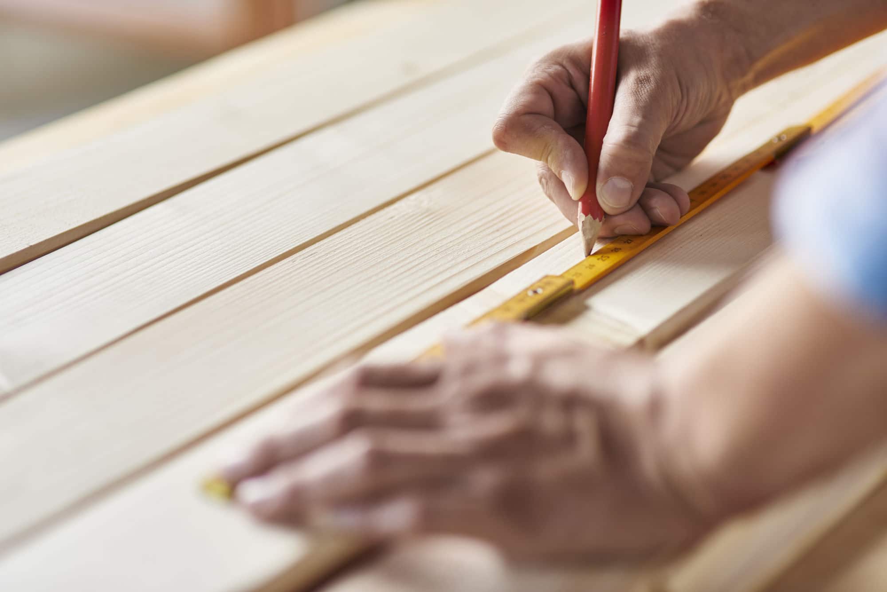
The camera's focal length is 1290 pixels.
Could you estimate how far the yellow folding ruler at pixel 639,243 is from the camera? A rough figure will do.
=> Approximately 73 cm
